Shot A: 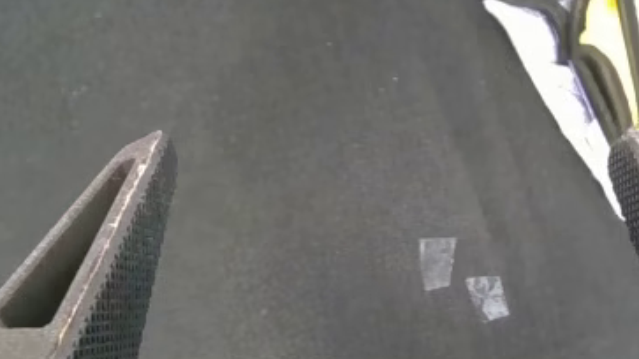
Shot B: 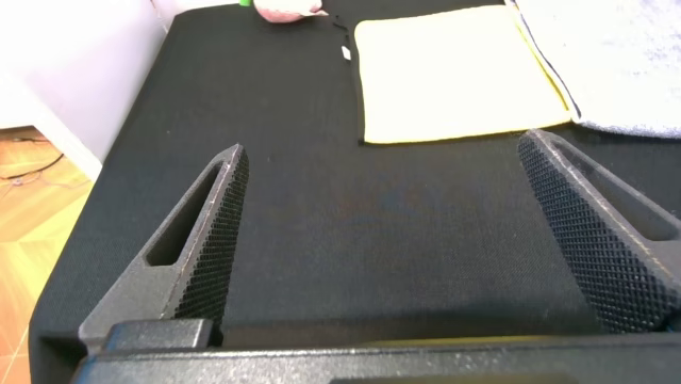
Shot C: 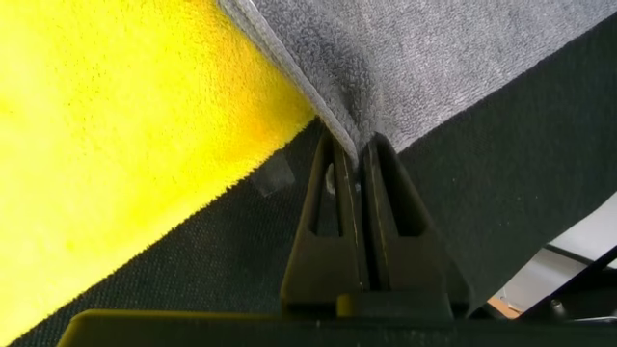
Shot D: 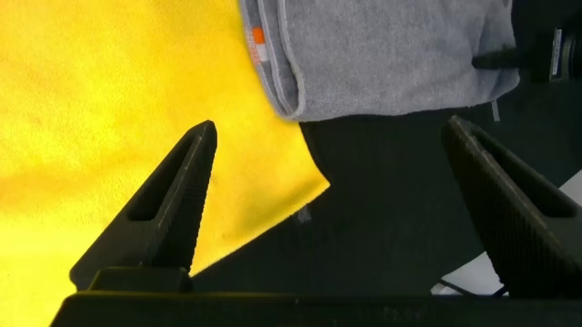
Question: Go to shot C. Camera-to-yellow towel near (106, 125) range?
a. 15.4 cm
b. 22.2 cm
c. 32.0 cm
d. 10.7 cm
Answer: d.

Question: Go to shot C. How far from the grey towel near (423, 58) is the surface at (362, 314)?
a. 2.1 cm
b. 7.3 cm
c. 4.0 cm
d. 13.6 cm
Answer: d.

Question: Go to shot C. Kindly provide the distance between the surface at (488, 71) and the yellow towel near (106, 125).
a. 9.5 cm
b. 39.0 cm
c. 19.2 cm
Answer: c.

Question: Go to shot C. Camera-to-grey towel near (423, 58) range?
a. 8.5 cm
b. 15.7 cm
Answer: b.

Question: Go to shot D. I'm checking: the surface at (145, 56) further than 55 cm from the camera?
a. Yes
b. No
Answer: b.

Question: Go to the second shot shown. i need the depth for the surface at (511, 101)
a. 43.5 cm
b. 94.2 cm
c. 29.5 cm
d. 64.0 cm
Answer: a.

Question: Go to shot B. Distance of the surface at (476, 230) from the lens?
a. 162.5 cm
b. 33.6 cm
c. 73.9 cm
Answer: b.

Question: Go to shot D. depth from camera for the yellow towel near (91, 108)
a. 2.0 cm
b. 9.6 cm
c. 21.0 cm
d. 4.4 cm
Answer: c.

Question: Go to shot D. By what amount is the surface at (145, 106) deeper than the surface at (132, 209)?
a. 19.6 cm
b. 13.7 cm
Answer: b.

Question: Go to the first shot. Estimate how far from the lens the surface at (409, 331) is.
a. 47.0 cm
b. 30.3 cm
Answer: b.

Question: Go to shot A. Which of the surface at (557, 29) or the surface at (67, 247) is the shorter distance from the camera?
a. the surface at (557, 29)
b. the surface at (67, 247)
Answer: b.

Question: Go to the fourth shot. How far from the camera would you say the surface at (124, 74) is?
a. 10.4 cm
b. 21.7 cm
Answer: b.

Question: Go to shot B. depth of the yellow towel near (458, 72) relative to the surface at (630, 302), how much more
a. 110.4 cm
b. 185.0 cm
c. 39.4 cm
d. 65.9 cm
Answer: c.

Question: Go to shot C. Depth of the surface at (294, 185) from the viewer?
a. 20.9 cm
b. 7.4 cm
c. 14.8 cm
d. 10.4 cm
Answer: c.

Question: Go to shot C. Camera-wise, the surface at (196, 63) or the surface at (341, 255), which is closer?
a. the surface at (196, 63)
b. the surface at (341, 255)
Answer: b.

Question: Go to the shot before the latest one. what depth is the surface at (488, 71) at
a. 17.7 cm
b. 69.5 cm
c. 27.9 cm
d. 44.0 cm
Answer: a.

